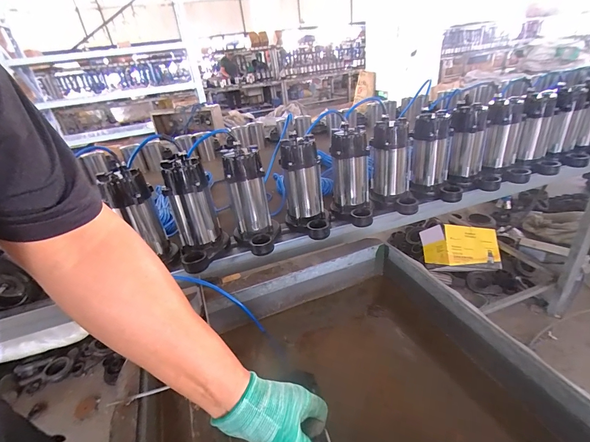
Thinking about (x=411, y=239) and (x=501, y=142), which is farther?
(x=411, y=239)

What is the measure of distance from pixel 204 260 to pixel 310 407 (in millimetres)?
399

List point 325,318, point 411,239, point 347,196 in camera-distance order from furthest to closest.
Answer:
point 411,239 > point 347,196 > point 325,318

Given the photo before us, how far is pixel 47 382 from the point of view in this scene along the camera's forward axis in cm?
130.6

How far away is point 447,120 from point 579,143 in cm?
58.6

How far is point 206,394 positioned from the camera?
1.075 ft

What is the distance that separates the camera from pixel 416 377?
1.952ft

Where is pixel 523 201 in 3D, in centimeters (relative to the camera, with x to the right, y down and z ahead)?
(154.0, -13.2, 198.0)

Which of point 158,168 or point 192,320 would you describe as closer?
point 192,320

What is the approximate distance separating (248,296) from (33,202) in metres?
0.439

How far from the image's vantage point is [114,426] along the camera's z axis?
0.406m

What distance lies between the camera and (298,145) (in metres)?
0.694

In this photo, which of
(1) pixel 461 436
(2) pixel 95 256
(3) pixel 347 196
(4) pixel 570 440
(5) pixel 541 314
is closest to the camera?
(2) pixel 95 256

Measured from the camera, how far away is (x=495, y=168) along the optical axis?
915 mm

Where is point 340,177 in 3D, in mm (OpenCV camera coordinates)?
(126, -118, 808)

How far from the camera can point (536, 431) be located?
1.469ft

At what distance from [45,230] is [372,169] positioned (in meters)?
0.782

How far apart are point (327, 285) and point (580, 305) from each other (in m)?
1.373

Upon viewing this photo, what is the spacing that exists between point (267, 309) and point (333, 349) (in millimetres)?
172

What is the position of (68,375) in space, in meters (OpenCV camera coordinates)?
(-1.030, 0.704, 1.343)

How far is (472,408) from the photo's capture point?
0.529 metres

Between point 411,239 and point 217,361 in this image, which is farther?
point 411,239

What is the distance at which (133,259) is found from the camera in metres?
0.318
